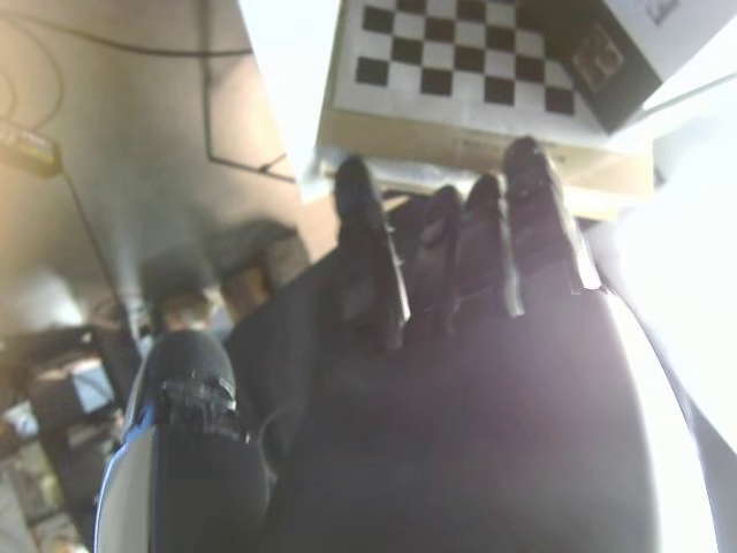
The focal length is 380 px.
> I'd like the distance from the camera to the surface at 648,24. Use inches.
I'd estimate 5.8 in.
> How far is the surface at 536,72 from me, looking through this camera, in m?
Approximately 0.195 m.
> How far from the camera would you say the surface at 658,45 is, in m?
Depth: 0.147 m.
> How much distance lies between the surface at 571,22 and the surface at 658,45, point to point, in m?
approx 0.051 m
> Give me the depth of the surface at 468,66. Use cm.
Approximately 19.0 cm.
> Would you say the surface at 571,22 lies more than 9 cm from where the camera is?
yep
